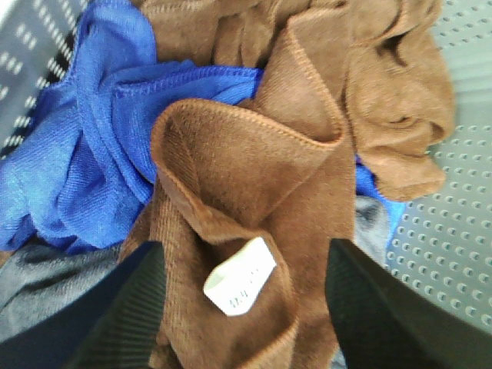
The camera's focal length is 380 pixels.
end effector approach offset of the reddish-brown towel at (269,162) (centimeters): 8.3
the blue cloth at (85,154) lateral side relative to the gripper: left
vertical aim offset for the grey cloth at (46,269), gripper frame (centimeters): down: 3.5
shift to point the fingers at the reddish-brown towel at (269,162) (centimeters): right: 1.4, then up: 0.5
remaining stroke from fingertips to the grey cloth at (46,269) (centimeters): 4.9
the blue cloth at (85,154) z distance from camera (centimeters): 19.0
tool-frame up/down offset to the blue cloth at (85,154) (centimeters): up: 1.1
